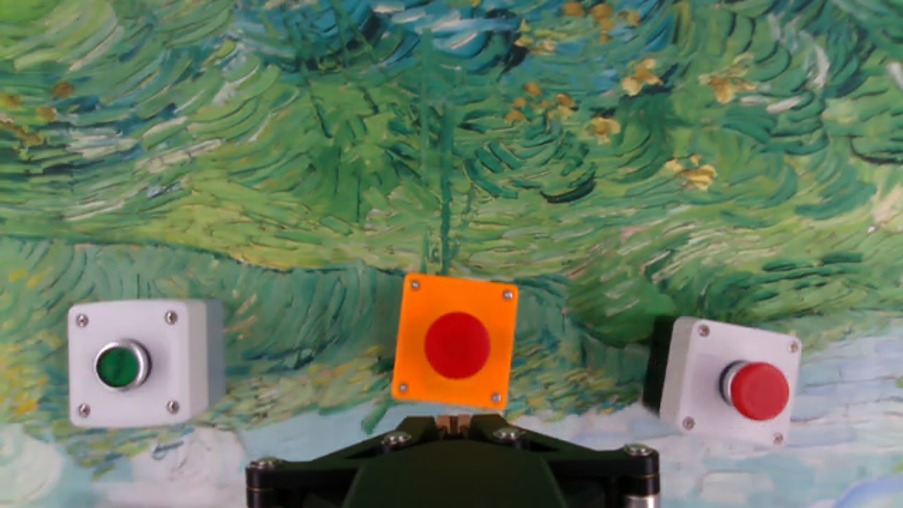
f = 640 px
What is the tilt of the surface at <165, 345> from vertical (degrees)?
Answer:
86
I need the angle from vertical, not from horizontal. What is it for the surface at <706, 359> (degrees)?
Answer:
88
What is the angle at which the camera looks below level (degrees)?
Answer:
87
